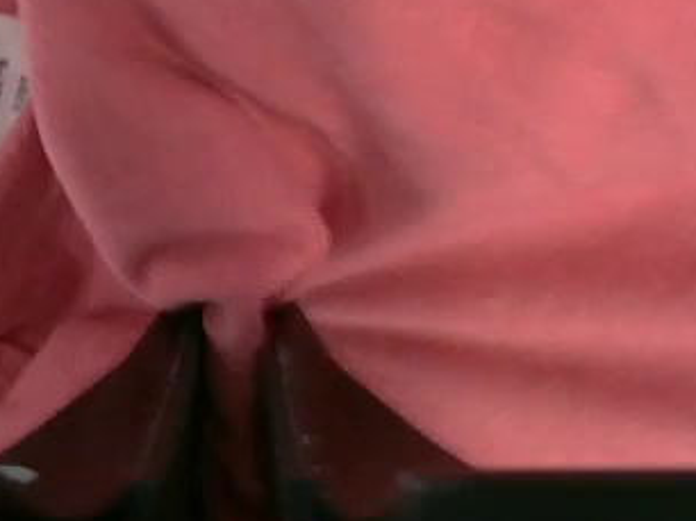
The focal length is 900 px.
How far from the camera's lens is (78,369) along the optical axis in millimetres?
179

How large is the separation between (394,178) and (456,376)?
4.0 centimetres

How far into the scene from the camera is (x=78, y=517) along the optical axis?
0.04 metres

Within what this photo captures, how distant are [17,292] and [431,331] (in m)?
0.09

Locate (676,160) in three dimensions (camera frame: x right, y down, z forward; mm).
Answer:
(59, -19, 169)

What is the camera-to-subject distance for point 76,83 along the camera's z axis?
5.71 inches

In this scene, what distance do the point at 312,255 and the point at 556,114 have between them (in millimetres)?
51

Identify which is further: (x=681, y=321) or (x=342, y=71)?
(x=681, y=321)

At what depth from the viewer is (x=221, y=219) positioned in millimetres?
147

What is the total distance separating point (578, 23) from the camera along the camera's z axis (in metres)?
0.16

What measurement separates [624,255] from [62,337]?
4.49 inches

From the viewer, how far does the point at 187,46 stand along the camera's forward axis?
151mm

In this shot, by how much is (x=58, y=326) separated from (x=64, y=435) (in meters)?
0.11

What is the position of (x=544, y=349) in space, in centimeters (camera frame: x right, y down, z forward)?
(3.6, 1.6, 17.4)

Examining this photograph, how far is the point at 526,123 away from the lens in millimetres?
161

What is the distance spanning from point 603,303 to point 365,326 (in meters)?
0.04

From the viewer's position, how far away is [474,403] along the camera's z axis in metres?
0.17

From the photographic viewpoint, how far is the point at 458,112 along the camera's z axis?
15.8 cm

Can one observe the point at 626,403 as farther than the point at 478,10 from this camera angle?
Yes

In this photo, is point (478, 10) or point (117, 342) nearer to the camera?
point (478, 10)

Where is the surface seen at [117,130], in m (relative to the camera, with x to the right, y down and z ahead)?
(-0.039, -0.022, 0.146)
